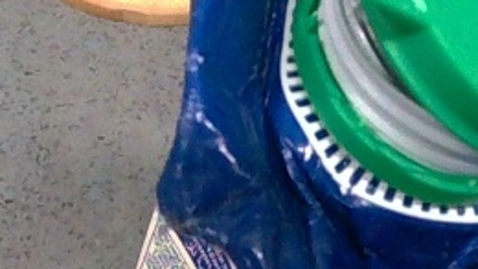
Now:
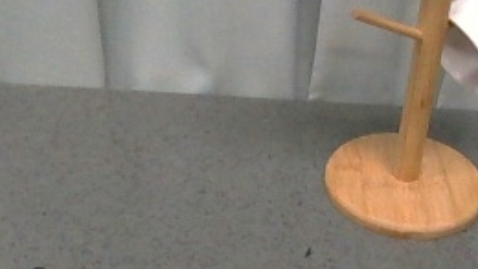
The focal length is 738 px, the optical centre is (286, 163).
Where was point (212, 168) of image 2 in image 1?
out of view
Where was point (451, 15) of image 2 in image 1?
out of view
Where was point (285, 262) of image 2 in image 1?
out of view
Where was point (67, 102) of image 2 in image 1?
out of view
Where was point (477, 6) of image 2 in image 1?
out of view
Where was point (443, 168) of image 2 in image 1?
out of view
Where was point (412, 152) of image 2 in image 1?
out of view
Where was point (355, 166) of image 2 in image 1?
out of view
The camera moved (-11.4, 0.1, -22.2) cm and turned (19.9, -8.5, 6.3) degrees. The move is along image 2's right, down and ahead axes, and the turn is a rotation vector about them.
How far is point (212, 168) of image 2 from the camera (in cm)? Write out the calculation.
Same point in image 1: out of view, so can't triangulate
Depth by eye ≈ 61.3 cm
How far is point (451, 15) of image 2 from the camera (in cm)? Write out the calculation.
Same point in image 1: out of view, so can't triangulate
Depth by eye ≈ 51.8 cm
